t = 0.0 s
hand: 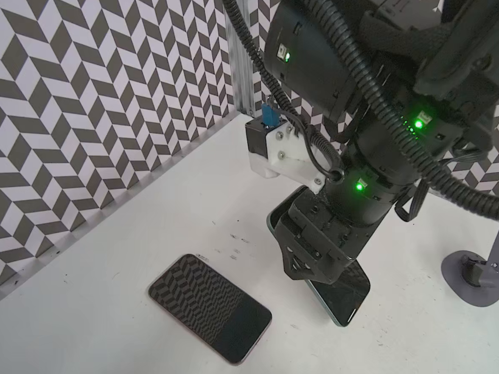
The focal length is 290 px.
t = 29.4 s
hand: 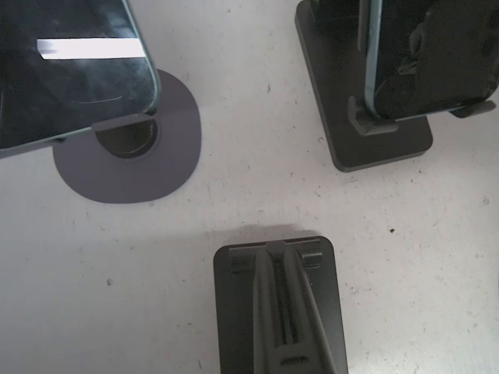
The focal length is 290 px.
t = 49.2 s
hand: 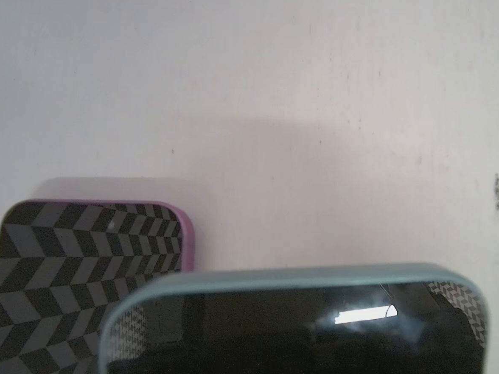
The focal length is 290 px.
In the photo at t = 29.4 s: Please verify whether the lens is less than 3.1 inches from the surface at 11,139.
no
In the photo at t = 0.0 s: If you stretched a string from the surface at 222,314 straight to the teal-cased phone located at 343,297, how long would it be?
around 5.7 inches
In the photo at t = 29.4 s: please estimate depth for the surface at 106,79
around 5.1 inches
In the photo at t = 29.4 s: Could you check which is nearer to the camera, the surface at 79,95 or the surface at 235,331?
the surface at 79,95
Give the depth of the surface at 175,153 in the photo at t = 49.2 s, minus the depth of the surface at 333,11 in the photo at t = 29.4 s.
-3.0 inches
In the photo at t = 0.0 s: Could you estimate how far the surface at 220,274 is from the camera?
around 14.7 inches
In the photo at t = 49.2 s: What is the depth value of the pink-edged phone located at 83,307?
around 4.4 inches
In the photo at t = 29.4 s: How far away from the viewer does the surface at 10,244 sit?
around 7.1 inches
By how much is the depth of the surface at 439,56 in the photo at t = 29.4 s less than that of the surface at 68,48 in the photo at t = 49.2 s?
1.1 inches
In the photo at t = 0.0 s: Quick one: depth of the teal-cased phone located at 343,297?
around 11.7 inches
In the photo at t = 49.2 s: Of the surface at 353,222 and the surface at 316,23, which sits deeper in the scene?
the surface at 316,23
